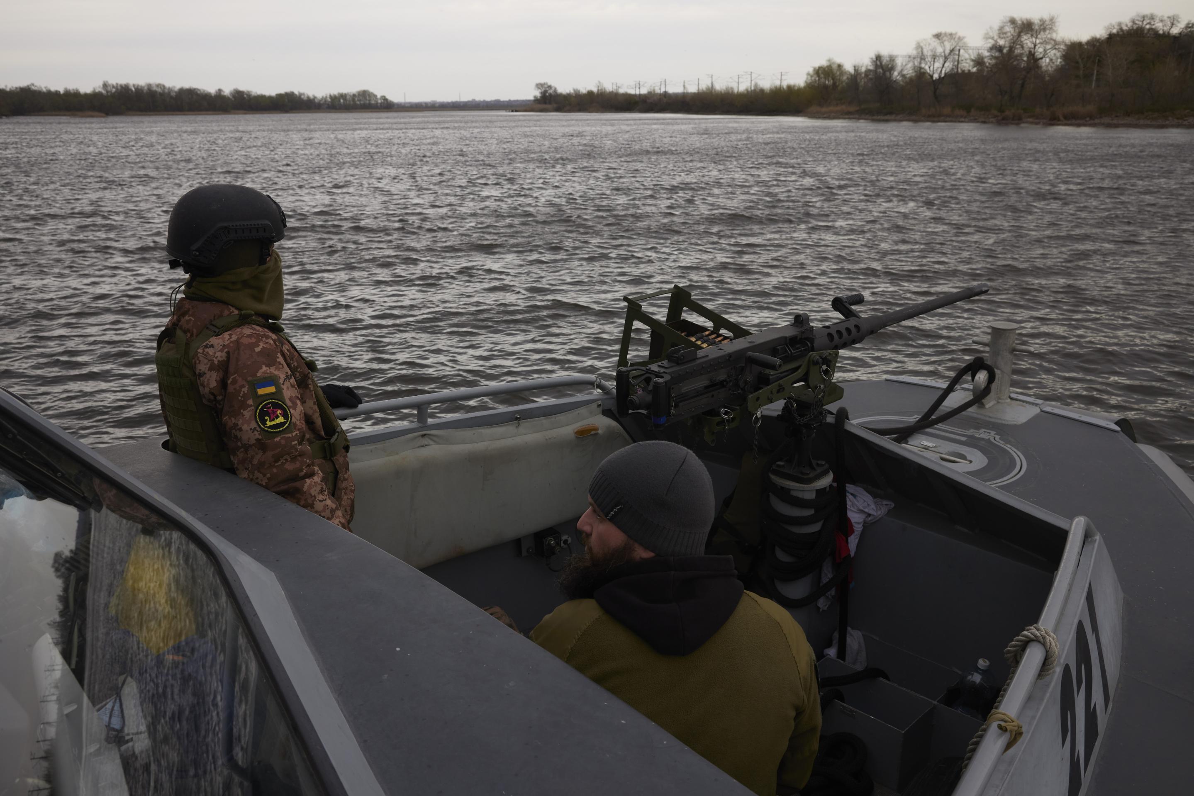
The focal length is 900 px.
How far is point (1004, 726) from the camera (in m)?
1.833
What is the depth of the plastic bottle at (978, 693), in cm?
313.3
